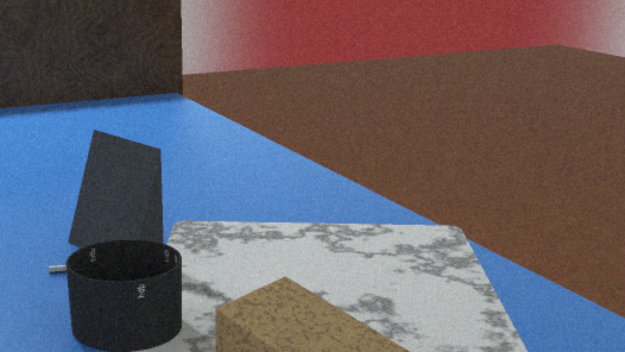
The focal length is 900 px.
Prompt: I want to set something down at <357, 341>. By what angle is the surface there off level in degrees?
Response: around 13°

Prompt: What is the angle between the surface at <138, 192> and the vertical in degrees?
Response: around 19°

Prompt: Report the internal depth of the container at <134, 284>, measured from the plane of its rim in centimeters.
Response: around 5.4 cm

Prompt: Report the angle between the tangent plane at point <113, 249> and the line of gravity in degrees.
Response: around 1°

